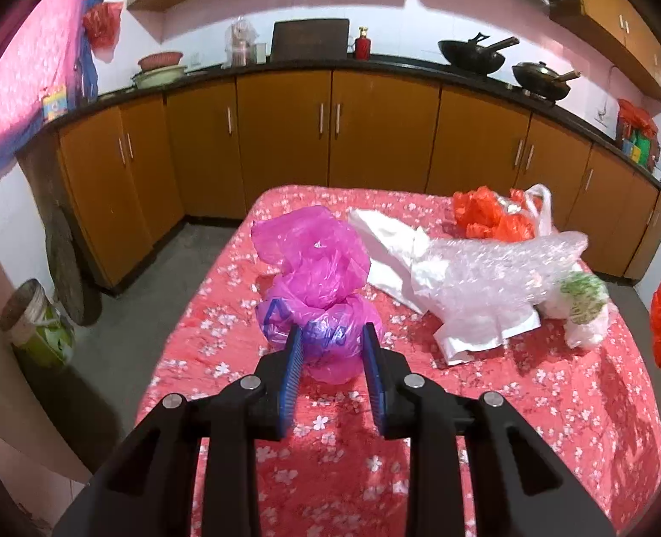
Camera distance of pixel [308, 135]?
88.8 cm.

Report the depth value at pixel [147, 90].
69.7 cm.

Need the closer of pixel [220, 116] and pixel [156, 358] to the camera.
Pixel [156, 358].

Guess how far pixel [511, 309] is from the lens.
15.0 cm.

Could you tell me how far apart pixel [511, 309] and pixel [541, 343] really are?
9.6 cm.

Not the pixel distance, the real one: how far is pixel [156, 358] from pixel [147, 90]?
104.1 cm.

camera to pixel [526, 194] distance pls
24.0 cm.

Under 50 cm from the camera, pixel [541, 343]? (yes/no)
Yes.

